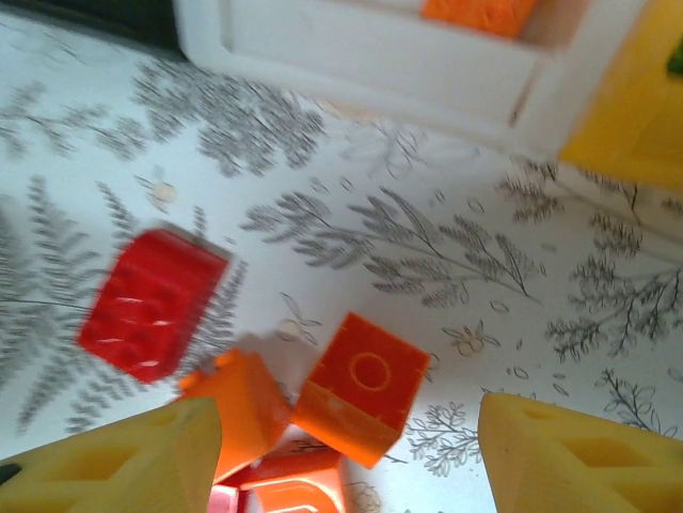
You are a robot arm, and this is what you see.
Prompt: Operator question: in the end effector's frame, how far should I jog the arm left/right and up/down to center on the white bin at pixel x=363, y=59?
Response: right by 0.5 cm, up by 7.2 cm

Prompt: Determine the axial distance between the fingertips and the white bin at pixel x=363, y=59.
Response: ~6.2 cm

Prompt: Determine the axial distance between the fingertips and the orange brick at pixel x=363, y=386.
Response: ~2.6 cm

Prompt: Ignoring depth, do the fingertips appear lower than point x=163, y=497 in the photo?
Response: no

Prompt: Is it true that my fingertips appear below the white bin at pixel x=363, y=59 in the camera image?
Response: yes

